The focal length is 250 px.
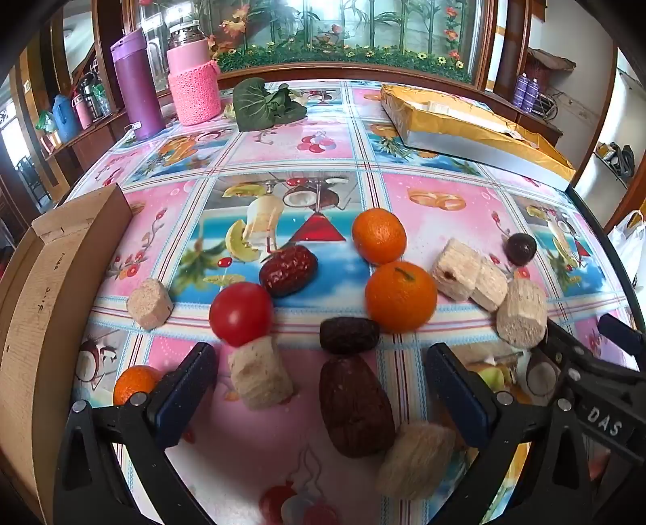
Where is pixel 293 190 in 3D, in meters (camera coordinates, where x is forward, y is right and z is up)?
(0.187, -0.022, 0.064)

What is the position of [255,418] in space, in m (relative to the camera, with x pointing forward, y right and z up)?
(0.094, -0.030, -0.065)

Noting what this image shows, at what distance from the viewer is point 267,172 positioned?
203 mm

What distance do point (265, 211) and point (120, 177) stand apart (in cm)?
25.4

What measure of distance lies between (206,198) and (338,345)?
0.161 meters

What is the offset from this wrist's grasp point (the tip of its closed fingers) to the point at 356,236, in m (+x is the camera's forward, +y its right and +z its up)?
(0.004, 0.019, 0.055)

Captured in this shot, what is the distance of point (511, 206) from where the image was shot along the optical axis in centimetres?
18.6

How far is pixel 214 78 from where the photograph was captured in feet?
0.913

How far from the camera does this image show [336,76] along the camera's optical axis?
2.875ft

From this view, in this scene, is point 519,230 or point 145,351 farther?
point 519,230

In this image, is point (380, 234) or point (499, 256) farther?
point (499, 256)

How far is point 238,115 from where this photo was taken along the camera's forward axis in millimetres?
260

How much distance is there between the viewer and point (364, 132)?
0.260m

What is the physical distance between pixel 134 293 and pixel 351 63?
4.076ft

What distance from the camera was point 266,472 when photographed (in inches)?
3.12

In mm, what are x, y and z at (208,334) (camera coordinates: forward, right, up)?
(118, -60, -33)

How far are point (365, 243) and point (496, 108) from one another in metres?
1.409

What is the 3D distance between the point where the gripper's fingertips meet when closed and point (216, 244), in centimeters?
9.1

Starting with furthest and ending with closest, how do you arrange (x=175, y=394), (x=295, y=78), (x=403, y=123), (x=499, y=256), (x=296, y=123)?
1. (x=295, y=78)
2. (x=296, y=123)
3. (x=403, y=123)
4. (x=499, y=256)
5. (x=175, y=394)

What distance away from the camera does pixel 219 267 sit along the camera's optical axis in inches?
5.66

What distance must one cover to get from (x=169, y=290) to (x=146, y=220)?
0.300 ft

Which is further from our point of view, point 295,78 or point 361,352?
point 295,78

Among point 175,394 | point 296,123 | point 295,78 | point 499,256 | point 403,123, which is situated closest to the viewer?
point 175,394

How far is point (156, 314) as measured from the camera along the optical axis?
0.112 meters

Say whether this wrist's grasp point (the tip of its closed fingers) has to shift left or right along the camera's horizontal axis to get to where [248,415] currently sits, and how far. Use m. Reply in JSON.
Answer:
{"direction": "left", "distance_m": 0.032}

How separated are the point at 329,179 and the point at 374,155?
0.215ft

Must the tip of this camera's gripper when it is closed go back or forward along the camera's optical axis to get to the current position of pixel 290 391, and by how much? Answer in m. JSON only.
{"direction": "back", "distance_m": 0.041}
